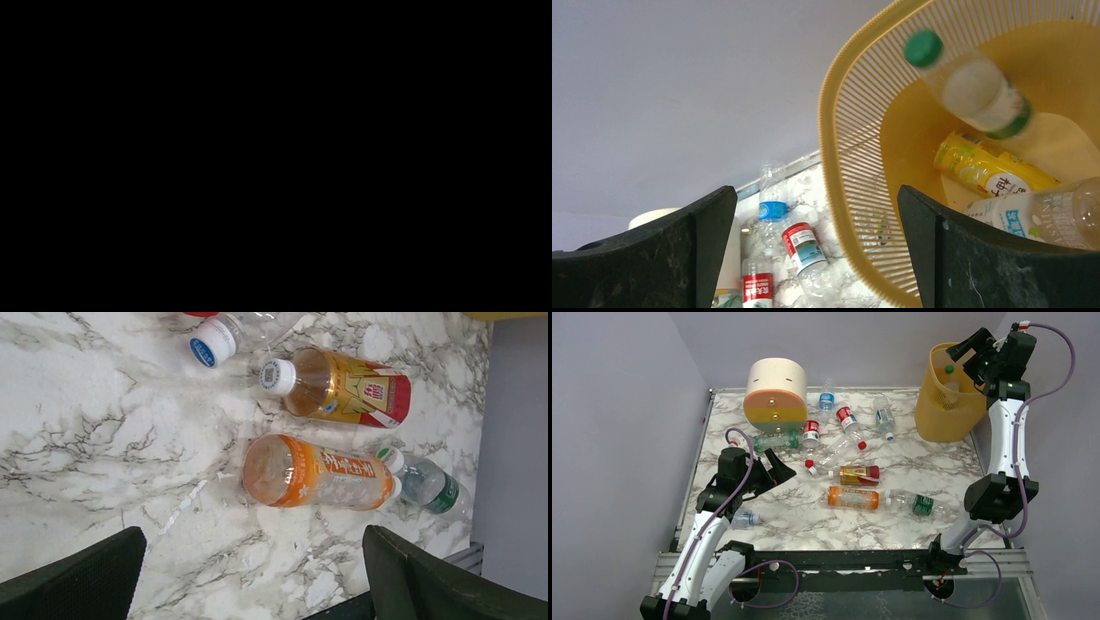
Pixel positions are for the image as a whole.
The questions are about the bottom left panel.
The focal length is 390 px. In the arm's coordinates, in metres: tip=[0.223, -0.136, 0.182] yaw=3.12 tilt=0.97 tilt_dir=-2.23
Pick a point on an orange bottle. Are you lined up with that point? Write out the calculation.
Orange bottle: at (317, 473)
Where the gripper would land, going straight down: (99, 484)
Offset right in the image ≈ 0.166 m
Offset up in the image ≈ 0.000 m
Image right, in the arm's axes = (cos(yaw), sin(yaw)) = (cos(3.12), sin(3.12)) = (-1.000, 0.022)
Image up, in the arm's axes = (-sin(yaw), cos(yaw)) = (-0.022, -1.000)
Move = offset right * image right + offset up * image up = 0.166 * (-1.000, 0.022) + 0.000 * (-0.022, -1.000) = (-0.166, 0.004) m
Target = tip + move = (0.223, -0.136) + (-0.166, 0.004) = (0.057, -0.132) m
Distance to move = sqrt((-0.166)^2 + 0.004^2) = 0.166 m
Lined up (within 0.02 m)? 0.166 >= 0.02, so no
